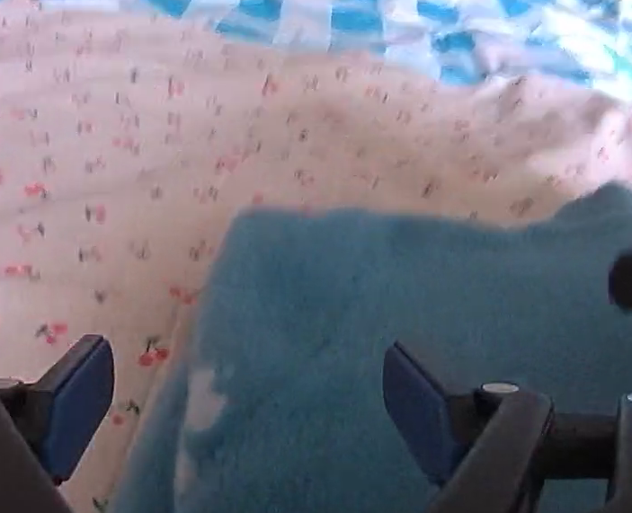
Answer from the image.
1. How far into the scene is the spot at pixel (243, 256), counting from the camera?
About 25.3 cm from the camera.
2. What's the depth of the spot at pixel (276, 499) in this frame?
It's roughly 16.0 cm from the lens.
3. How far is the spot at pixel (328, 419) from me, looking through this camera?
Depth: 18.9 cm.
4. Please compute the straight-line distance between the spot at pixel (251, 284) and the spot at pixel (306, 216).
5.6 cm or so.
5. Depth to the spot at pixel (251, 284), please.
About 23.7 cm.
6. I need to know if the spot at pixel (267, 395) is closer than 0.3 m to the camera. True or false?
True.
